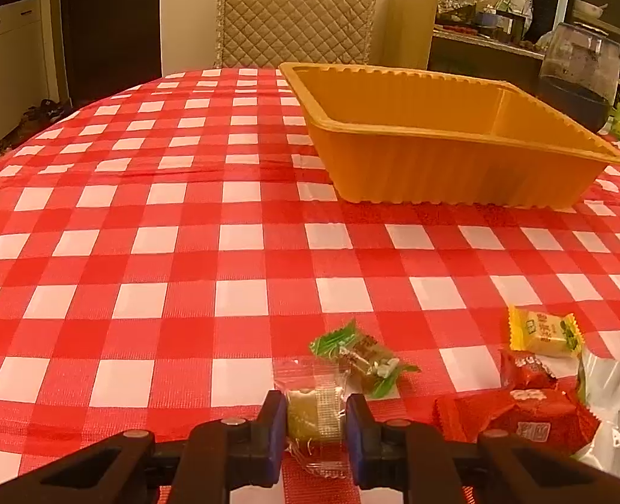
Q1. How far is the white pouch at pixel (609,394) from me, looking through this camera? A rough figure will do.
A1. 7 inches

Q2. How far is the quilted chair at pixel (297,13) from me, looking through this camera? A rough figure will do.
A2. 44 inches

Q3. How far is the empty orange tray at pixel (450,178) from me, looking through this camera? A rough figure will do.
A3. 12 inches

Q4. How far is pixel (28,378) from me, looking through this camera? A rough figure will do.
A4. 7 inches

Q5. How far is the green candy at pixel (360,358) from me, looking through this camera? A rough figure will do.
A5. 7 inches

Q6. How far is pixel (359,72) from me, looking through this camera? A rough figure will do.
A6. 17 inches

